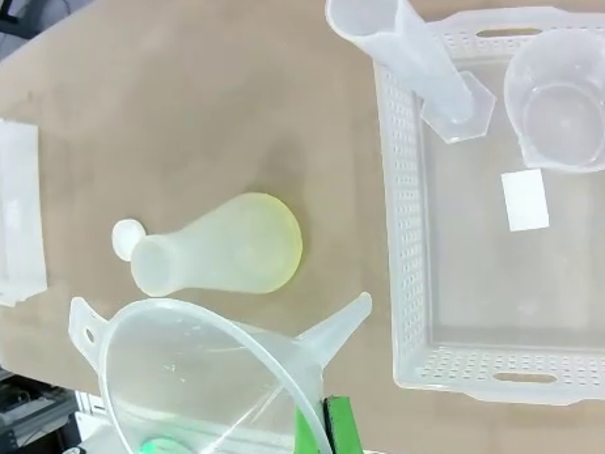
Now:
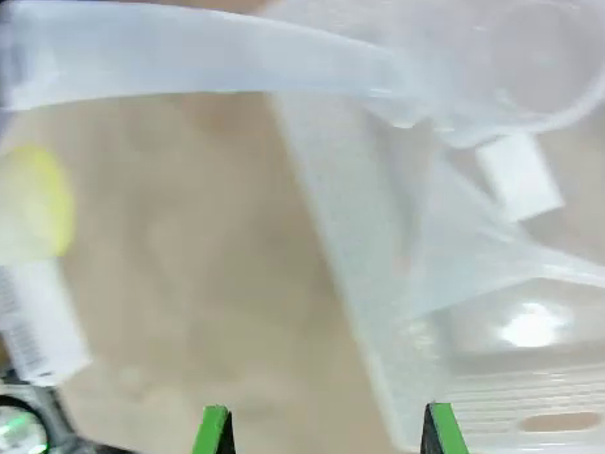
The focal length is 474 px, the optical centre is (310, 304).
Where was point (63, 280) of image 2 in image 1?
[40, 200]
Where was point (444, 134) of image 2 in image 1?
[477, 156]
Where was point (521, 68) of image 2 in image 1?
[546, 126]
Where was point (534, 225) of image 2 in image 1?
[526, 237]
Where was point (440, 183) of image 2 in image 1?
[464, 191]
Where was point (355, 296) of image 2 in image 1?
[398, 255]
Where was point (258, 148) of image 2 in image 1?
[314, 124]
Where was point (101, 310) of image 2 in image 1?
[79, 237]
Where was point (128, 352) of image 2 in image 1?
[99, 283]
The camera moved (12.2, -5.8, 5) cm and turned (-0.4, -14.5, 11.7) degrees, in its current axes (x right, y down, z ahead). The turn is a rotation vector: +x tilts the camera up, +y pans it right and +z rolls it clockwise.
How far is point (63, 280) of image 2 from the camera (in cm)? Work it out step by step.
Match in image 1: (40, 200)
Lens distortion: too large to triangulate
Depth ≈ 68.3 cm
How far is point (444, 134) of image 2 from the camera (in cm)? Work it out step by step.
Match in image 1: (477, 156)
Lens distortion: too large to triangulate
Depth ≈ 29.1 cm
